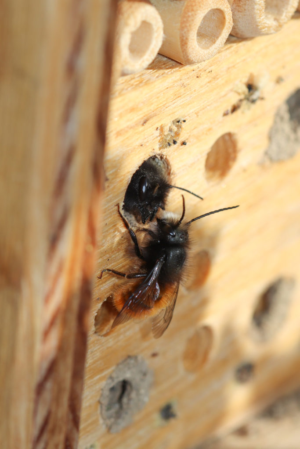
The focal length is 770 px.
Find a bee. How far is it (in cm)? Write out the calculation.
Pixel: (155, 270)
Edge pixels: (136, 318), (184, 198)
Size in the image = √((184 - 136)² + (318 - 198)²) = 129 px
Real size ≈ 1.4 cm
Depth = focal length × real size / size in the image = 770 × 1.4 / 129 = 8.4 cm
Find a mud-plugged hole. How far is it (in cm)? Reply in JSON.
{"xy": [125, 393], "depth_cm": 9.0}
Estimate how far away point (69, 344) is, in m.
0.06
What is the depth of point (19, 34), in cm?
5.5
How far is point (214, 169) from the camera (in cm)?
8.7
